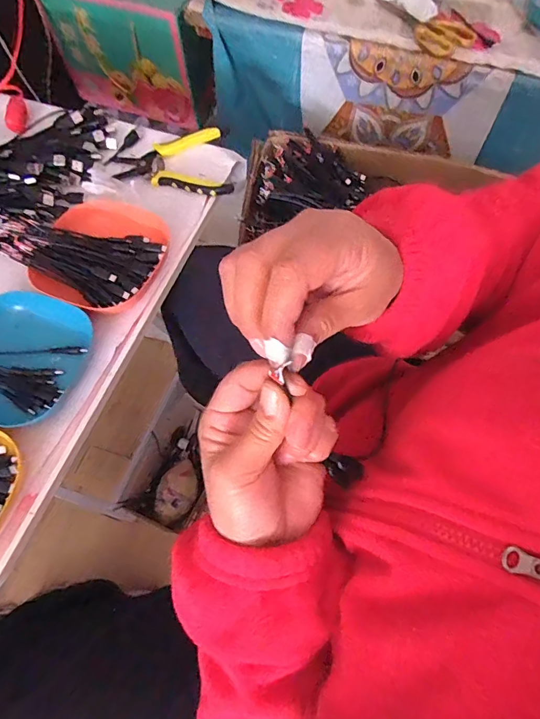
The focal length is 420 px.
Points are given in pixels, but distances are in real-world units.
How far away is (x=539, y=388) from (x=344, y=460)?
0.402 ft

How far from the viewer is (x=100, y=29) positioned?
89.2 cm

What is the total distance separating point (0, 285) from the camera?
19.74 inches

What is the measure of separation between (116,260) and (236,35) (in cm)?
47.9

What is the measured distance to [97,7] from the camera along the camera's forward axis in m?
0.853

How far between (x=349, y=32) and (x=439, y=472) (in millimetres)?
723

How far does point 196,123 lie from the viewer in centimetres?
99.6

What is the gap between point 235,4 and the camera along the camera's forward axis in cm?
69.0

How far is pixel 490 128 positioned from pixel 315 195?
33.3 cm

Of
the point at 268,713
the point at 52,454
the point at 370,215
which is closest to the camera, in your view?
the point at 268,713

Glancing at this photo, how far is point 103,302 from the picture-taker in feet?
1.475

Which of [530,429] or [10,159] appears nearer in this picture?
[530,429]

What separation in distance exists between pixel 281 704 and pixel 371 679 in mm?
69

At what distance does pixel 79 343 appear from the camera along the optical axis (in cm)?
45.6

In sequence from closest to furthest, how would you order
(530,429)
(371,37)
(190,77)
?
(530,429) → (371,37) → (190,77)

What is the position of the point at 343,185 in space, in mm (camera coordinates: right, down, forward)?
(114, -266, 656)

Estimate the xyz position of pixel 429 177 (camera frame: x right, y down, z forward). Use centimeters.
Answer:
(26.3, -29.9, 69.5)

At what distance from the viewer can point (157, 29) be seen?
0.836 meters

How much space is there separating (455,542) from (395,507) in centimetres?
3.6

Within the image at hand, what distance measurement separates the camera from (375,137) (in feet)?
2.498

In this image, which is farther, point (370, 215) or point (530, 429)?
point (370, 215)

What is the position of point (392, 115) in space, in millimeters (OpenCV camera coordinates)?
(208, -409, 719)

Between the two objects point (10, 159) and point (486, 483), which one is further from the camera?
point (10, 159)
